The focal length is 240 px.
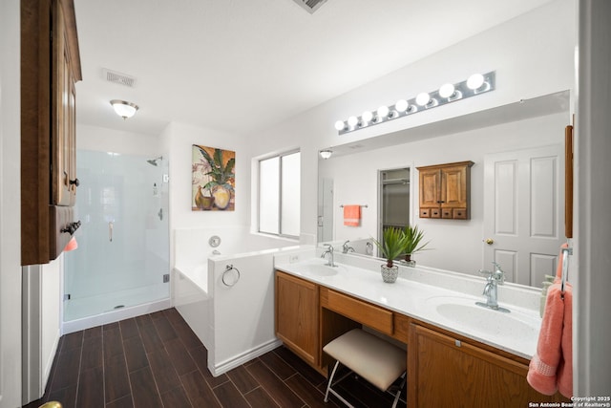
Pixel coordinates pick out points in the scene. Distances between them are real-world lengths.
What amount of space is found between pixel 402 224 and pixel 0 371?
196 cm

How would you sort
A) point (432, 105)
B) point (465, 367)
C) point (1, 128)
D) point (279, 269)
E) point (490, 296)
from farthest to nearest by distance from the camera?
point (279, 269)
point (432, 105)
point (490, 296)
point (465, 367)
point (1, 128)

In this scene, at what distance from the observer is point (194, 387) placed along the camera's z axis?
1792 millimetres

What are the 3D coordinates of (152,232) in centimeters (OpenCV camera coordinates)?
(-211, 39, 335)

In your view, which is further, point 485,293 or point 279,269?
point 279,269

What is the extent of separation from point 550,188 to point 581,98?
47.9 inches

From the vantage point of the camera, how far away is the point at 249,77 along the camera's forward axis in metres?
2.11

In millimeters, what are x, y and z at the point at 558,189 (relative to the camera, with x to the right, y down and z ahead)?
(1340, -76, 1291)

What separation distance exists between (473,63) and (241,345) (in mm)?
2708

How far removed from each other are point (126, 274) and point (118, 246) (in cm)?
39

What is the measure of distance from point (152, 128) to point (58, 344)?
105 inches

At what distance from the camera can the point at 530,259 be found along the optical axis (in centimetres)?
140

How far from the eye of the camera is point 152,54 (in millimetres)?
1783

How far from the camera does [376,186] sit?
81.0 inches

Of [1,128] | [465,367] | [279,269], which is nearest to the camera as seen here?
[1,128]

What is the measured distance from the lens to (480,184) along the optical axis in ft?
5.02

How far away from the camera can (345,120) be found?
233 centimetres

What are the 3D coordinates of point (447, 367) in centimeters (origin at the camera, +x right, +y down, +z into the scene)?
(68, 78, 117)

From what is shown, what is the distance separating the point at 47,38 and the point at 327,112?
2.15 m

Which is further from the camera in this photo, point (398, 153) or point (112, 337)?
point (112, 337)

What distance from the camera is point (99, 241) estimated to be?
10.2 ft

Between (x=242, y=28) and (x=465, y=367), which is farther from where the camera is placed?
(x=242, y=28)

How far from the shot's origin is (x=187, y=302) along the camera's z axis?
270cm
